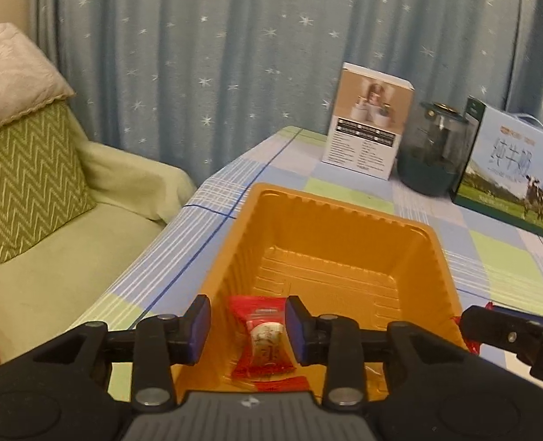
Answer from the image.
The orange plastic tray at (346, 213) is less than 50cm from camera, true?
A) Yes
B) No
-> A) Yes
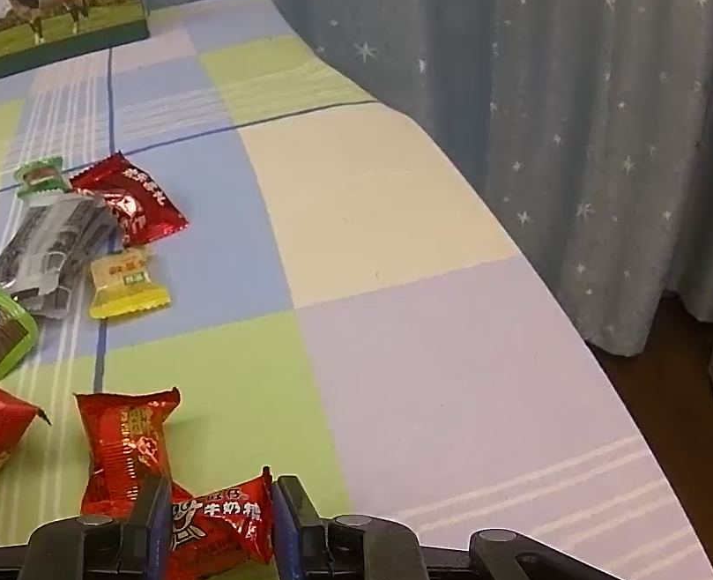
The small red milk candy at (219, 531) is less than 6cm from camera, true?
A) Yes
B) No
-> B) No
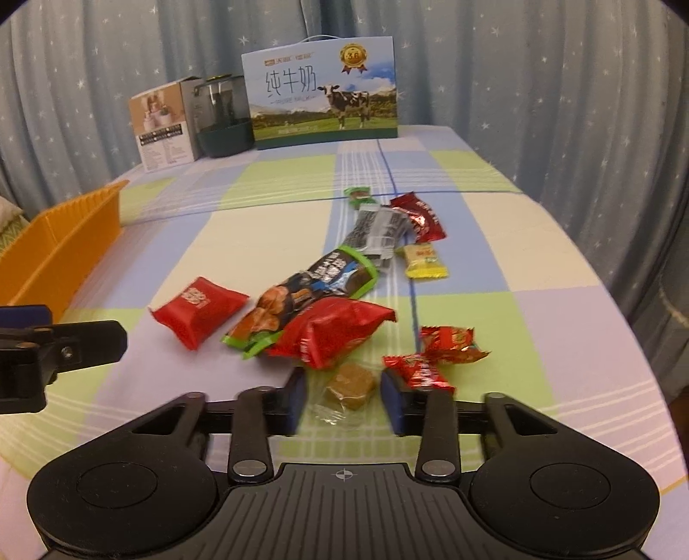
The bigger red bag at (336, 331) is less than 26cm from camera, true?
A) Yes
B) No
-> A) Yes
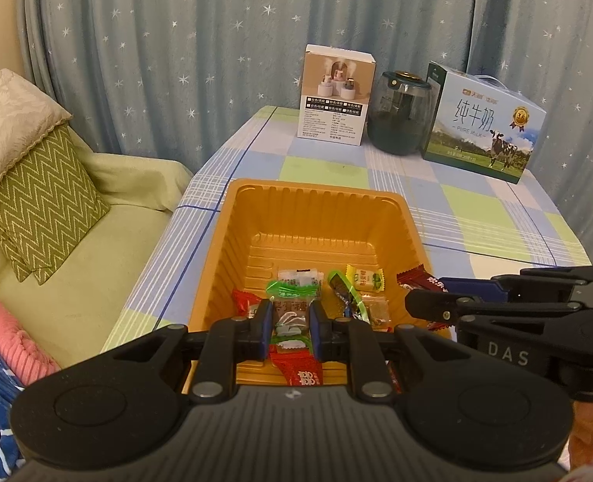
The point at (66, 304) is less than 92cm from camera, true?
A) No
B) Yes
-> B) Yes
